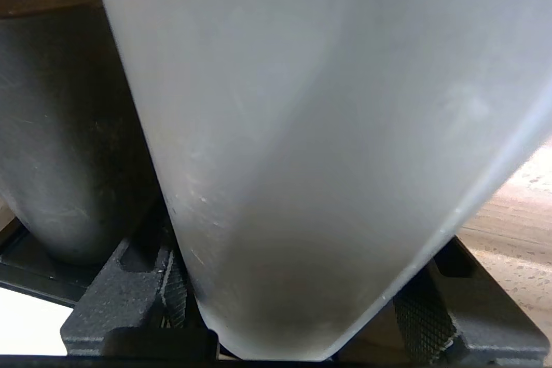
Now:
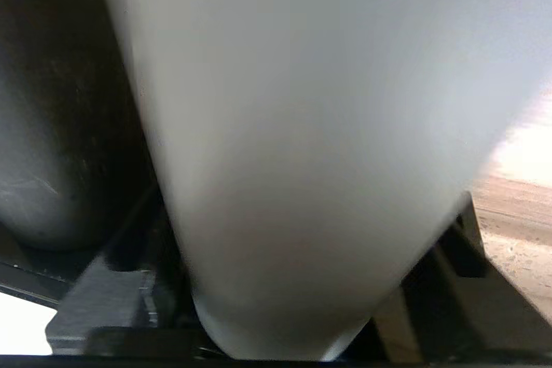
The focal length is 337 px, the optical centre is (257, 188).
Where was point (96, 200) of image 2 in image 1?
[120, 223]
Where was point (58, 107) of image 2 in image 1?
[98, 154]
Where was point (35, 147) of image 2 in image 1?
[77, 185]
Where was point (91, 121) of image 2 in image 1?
[120, 163]
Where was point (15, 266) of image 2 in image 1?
[51, 277]
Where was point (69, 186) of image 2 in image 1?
[100, 213]
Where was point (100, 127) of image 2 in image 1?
[127, 166]
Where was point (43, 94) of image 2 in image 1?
[87, 146]
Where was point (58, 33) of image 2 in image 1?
[102, 103]
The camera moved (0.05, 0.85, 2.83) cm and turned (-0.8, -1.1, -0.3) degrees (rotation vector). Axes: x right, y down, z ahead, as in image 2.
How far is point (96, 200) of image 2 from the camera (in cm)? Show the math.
In image 1: (120, 223)
Lens distortion: small
Without the rotation = (120, 223) rotated by (0.8, 1.1, 0.3) degrees = (127, 217)
Parallax in x = 127 − 96 = 31 px
Pixels from centre = 127 − 257 = -130 px
Depth = (focal length × move right − pixels from centre × move ahead) / parallax = (337 × 0.05 − (-130) × 2.83) / 31 = (16.85 − (-367.9)) / 31 = 384.75 / 31 = 12.4 cm
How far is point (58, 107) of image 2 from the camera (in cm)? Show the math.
In image 1: (98, 154)
Lens distortion: small
Without the rotation = (98, 154) rotated by (0.8, 1.1, 0.3) degrees = (106, 149)
Parallax in x = 106 − 58 = 48 px
Pixels from centre = 106 − 257 = -151 px
Depth = (focal length × move right − pixels from centre × move ahead) / parallax = (337 × 0.05 − (-151) × 2.83) / 48 = (16.85 − (-427.33)) / 48 = 444.18 / 48 = 9.3 cm
